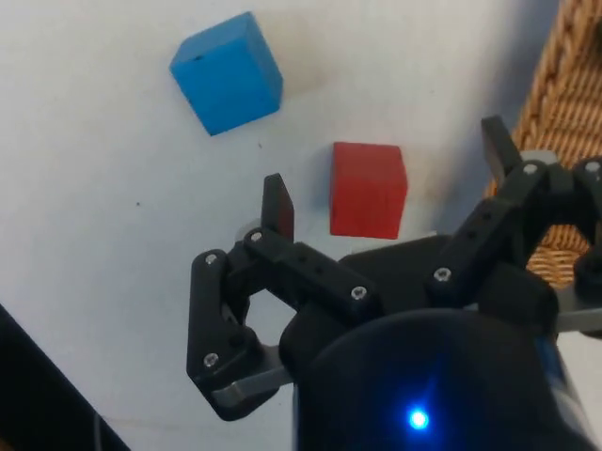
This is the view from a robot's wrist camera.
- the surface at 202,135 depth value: 16.4 inches
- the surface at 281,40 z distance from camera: 14.6 inches
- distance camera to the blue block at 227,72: 13.1 inches
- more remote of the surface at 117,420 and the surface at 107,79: the surface at 117,420
